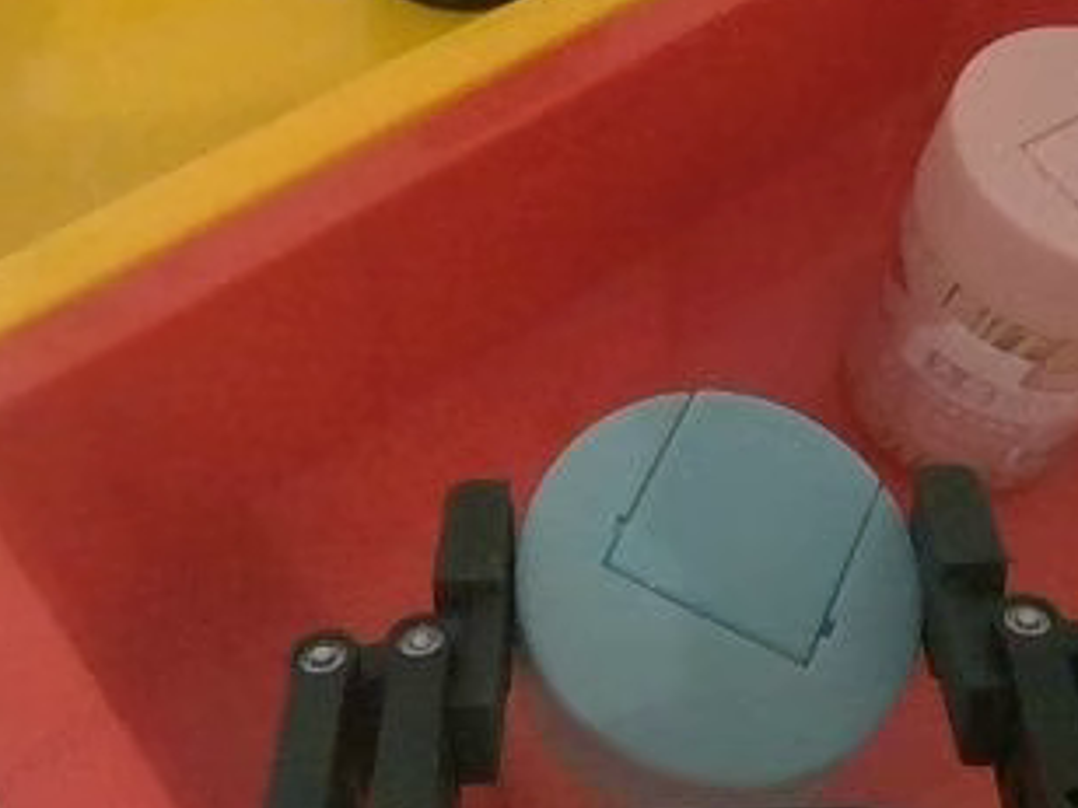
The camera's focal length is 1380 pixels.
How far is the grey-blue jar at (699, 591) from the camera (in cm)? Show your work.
Real size ≈ 4.7 cm
Edge pixels: (516, 591), (918, 591)
Apparent size = 918 - 516 = 402 px
Distance = focal length * real size / apparent size = 1380 * 4.7 / 402 = 16.1 cm
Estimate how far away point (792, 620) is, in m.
0.158
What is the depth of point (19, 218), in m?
0.271
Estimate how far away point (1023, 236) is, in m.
0.200
